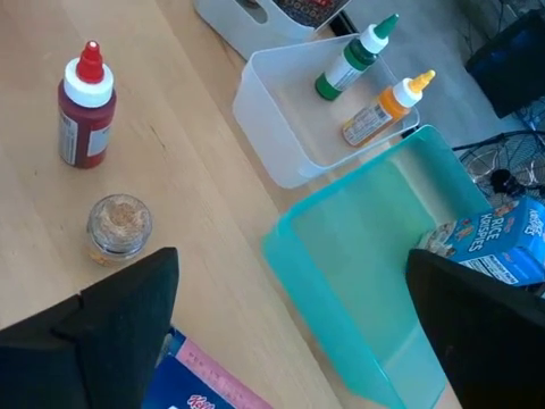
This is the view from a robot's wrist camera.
Would pushing the orange-capped bottle @ x=386, y=111 toward the gripper mean moving it leftward in the camera's view?
A) yes
B) no
A)
If the lens is focused on the red bottle @ x=85, y=105, should I tell the photographer to turn the focus farther or nearer to sharpen the green-capped bottle @ x=354, y=57?
A) farther
B) nearer
A)
If this image were mirrored top-to-bottom, would the orange-capped bottle @ x=386, y=111 then be to the left or right of the red bottle @ x=85, y=105?
A) left
B) right
B)
Ignoring the half of the frame that the red bottle @ x=85, y=105 is missing from, which half remains to look at, left or right?
A) left
B) right
A)
